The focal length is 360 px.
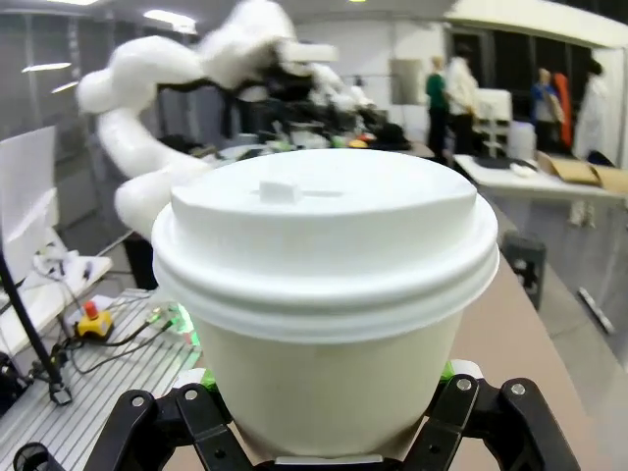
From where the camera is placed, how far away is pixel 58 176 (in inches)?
112.07

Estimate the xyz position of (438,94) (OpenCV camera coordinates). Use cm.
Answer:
(158.0, -189.4, 411.1)

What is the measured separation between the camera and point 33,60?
83.44 inches

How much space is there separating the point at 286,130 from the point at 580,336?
1.947m

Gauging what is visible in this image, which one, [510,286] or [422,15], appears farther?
[422,15]

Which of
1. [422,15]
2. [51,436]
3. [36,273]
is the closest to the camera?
[51,436]

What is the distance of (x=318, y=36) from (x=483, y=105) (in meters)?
3.070

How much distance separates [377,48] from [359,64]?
0.431 metres

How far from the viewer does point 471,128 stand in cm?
374.6

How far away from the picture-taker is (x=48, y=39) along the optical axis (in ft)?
7.229

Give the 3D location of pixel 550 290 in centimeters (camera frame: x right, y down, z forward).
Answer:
(153.9, 31.1, 195.6)

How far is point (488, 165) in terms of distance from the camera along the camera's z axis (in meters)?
1.703

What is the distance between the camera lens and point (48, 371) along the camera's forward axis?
0.498 meters

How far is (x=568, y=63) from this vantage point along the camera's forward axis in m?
5.022

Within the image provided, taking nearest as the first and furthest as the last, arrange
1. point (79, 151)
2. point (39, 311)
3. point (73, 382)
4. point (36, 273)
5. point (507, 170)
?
point (73, 382), point (39, 311), point (36, 273), point (507, 170), point (79, 151)

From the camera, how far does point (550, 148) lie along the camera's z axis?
452.3 cm

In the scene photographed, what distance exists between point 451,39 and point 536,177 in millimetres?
5172

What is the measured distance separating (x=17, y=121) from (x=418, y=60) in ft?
19.422

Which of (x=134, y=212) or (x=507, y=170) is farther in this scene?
(x=507, y=170)

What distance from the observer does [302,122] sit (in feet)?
1.707

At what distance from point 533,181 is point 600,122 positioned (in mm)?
2186

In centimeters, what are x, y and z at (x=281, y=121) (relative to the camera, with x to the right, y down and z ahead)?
(-4.9, -17.9, 50.3)

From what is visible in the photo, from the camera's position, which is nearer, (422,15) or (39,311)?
(39,311)
